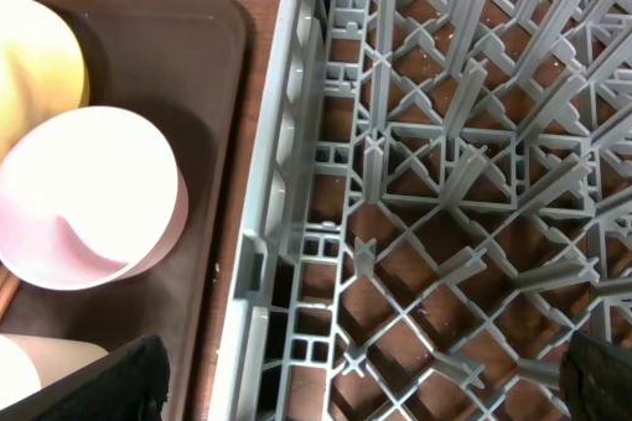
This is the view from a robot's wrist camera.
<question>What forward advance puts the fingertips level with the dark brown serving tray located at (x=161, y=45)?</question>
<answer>About 28.7 centimetres</answer>
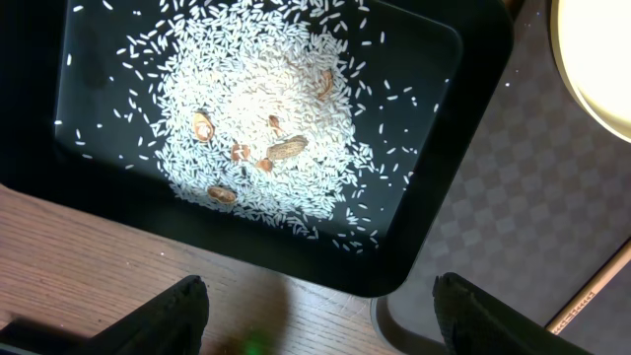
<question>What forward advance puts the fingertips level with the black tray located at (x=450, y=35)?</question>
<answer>About 14.7 centimetres</answer>
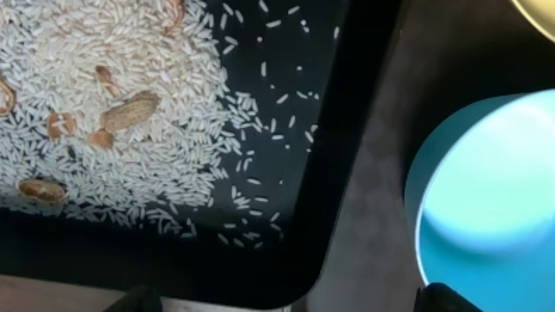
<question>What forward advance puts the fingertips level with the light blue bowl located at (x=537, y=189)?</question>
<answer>About 14.2 centimetres</answer>
